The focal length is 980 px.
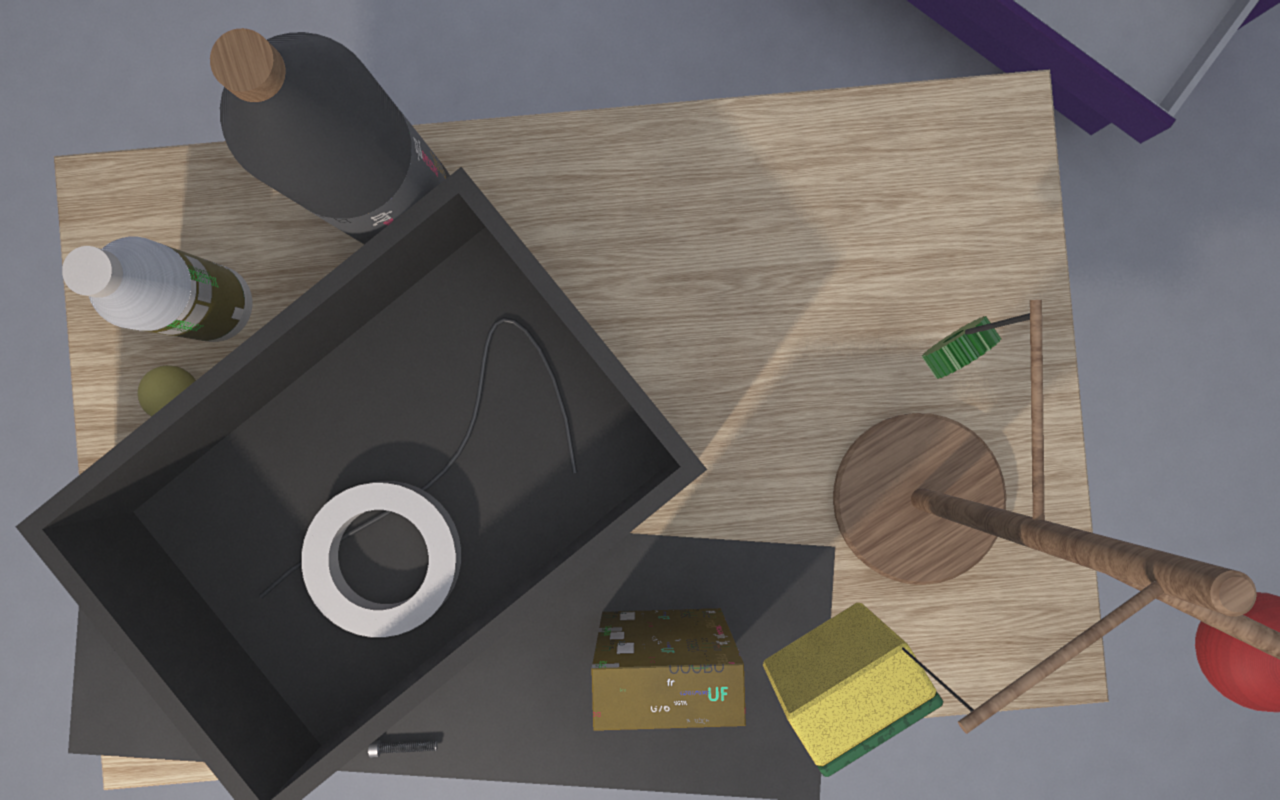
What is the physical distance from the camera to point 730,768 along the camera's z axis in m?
0.766

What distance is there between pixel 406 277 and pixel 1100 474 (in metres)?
1.272

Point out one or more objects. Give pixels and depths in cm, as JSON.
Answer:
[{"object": "bottle", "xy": [160, 289], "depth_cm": 63.6}, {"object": "gear", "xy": [960, 348], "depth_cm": 63.5}]

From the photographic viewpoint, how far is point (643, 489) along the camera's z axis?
2.336 ft

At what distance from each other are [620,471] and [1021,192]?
38.5cm

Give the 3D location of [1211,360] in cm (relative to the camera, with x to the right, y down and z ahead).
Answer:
(92.8, -6.4, 158.9)

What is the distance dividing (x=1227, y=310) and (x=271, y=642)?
152.9cm

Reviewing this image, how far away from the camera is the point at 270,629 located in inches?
30.08

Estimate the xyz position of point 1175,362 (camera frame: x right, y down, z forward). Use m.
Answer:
(0.870, -0.061, 1.589)

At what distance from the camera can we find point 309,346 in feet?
2.345

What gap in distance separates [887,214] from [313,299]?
0.437 m

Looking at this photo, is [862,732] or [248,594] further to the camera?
[248,594]

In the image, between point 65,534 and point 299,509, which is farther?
point 299,509

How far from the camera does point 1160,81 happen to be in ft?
3.975

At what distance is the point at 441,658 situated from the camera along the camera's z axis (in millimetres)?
670

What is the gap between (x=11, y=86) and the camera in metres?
1.594

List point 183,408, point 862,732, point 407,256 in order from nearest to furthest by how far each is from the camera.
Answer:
point 862,732, point 183,408, point 407,256

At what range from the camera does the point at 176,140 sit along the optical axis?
1.593m
